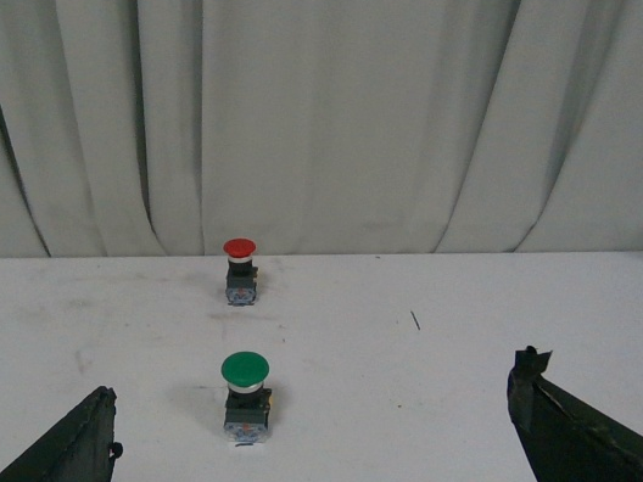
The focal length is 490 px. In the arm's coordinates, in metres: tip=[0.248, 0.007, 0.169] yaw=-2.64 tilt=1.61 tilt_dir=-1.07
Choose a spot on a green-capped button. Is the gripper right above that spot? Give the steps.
Green-capped button: pixel (247, 396)
Going straight down, the gripper lands: below the image
Gap right in the image ≈ -0.018 m
Gap up in the image ≈ 0.222 m
Image right, in the arm's axes = (cos(yaw), sin(yaw)) = (cos(-2.64), sin(-2.64)) = (-0.877, -0.481)
Image up, in the arm's axes = (-sin(yaw), cos(yaw)) = (0.481, -0.877)
Move = gap right × image right + gap up × image up = -0.018 × (-0.877, -0.481) + 0.222 × (0.481, -0.877) = (0.123, -0.186) m
Target = tip + move = (0.248, 0.007) + (0.123, -0.186) = (0.371, -0.179) m
Length of the move = √(0.123² + (-0.186)²) = 0.223 m
Lined up (within 0.02 m)? 0.223 ≥ 0.02, so no
